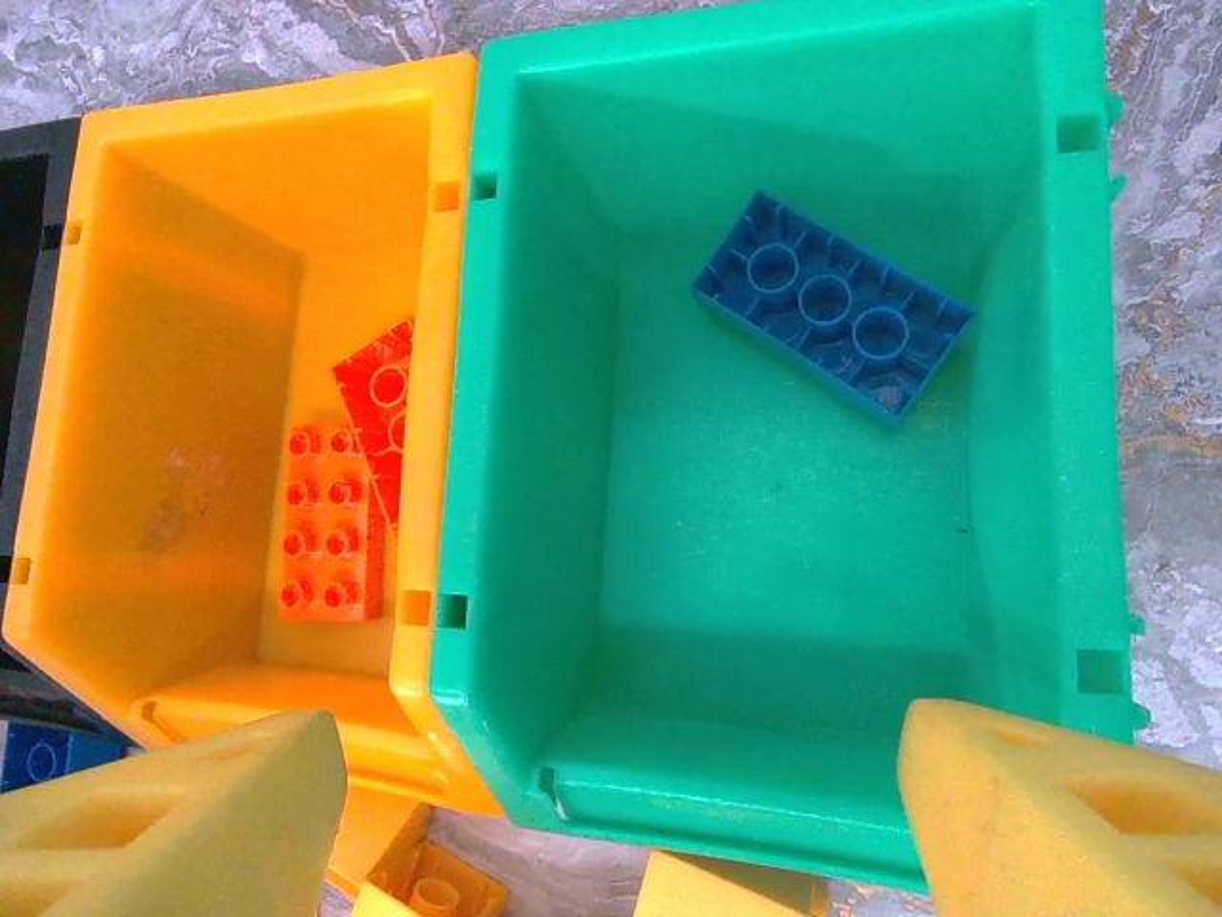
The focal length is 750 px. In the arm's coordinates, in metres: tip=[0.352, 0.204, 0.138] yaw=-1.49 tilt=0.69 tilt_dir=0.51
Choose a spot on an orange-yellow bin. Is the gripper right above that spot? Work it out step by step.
Orange-yellow bin: at (260, 230)
Where the gripper would land: (760, 660)
Error right in the picture: about -0.150 m
Error up in the picture: about 0.138 m
Picture right, in the arm's axes = (cos(yaw), sin(yaw)) = (cos(-1.49), sin(-1.49)) = (0.081, -0.997)
Picture up, in the arm's axes = (-sin(yaw), cos(yaw)) = (0.997, 0.081)
Move = error right * picture right + error up * picture up = -0.150 * (0.081, -0.997) + 0.138 * (0.997, 0.081) = (0.125, 0.161) m
New position = tip + move = (0.352, 0.204) + (0.125, 0.161) = (0.477, 0.365) m
Length of the move = sqrt(0.125^2 + 0.161^2) = 0.204 m
Lined up (within 0.02 m)? 0.204 >= 0.02, so no
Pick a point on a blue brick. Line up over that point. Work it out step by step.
Blue brick: at (871, 329)
Where the gripper would land: (760, 660)
Error right in the picture: about 0.035 m
Error up in the picture: about 0.082 m
Picture right, in the arm's axes = (cos(yaw), sin(yaw)) = (cos(-1.49), sin(-1.49)) = (0.081, -0.997)
Picture up, in the arm's axes = (-sin(yaw), cos(yaw)) = (0.997, 0.081)
Move = error right * picture right + error up * picture up = 0.035 * (0.081, -0.997) + 0.082 * (0.997, 0.081) = (0.085, -0.028) m
New position = tip + move = (0.352, 0.204) + (0.085, -0.028) = (0.437, 0.176) m
Length of the move = sqrt(0.085^2 + (-0.028)^2) = 0.089 m
Lined up before the move (within 0.02 m)? 0.089 >= 0.02, so no
